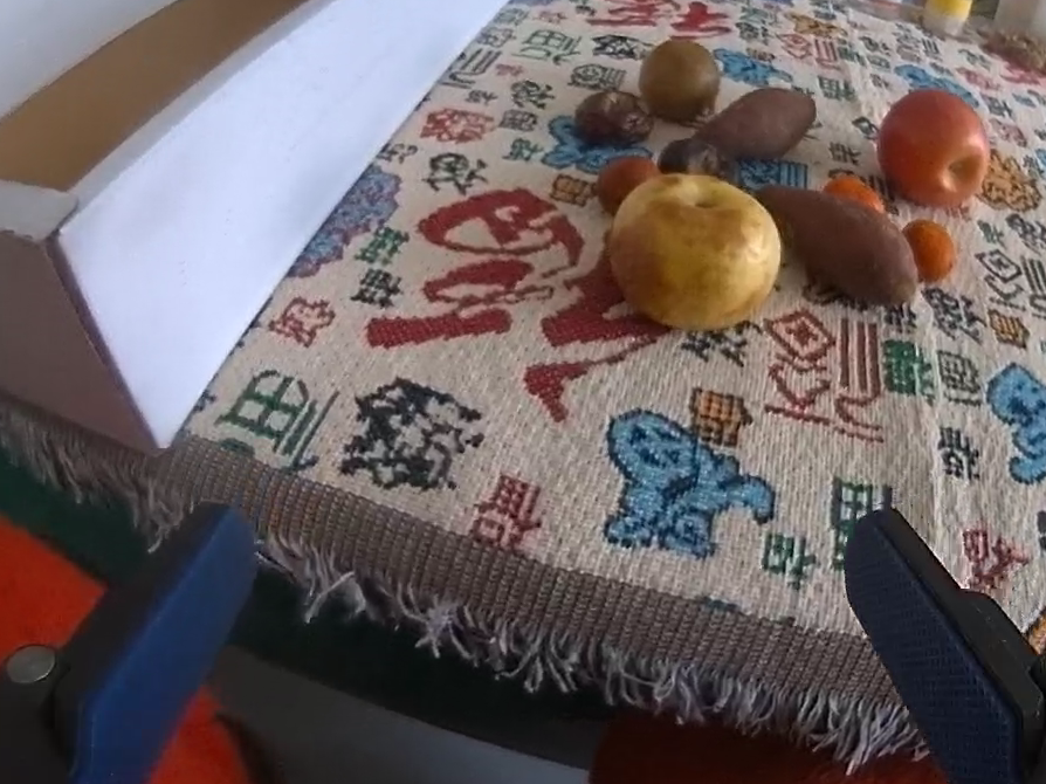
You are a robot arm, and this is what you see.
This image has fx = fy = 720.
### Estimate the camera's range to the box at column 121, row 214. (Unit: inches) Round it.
7in

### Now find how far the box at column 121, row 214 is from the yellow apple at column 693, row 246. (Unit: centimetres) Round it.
19cm

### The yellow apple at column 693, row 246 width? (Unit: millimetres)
67mm

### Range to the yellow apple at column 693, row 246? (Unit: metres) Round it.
0.26m

